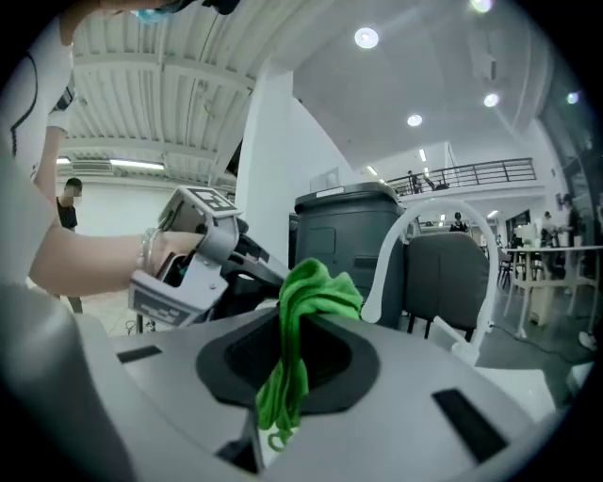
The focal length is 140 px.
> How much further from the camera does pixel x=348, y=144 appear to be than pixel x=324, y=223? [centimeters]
approximately 407.5 cm
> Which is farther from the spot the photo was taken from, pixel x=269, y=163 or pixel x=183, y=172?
pixel x=183, y=172
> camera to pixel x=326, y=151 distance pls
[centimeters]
approximately 243.1 cm
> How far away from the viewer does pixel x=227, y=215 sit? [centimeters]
approximately 14.6 cm
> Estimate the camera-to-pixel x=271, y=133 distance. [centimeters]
approximately 68.5 cm
